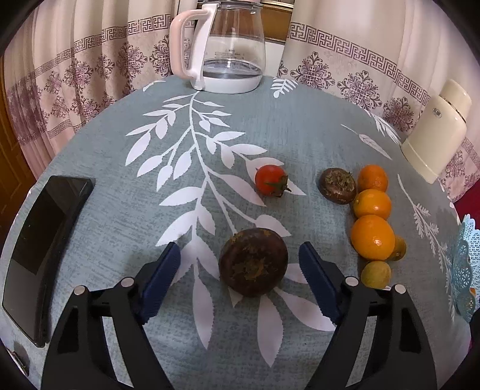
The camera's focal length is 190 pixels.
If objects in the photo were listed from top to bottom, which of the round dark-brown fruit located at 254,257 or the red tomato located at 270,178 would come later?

The round dark-brown fruit

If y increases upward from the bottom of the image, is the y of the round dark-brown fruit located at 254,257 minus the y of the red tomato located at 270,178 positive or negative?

Negative

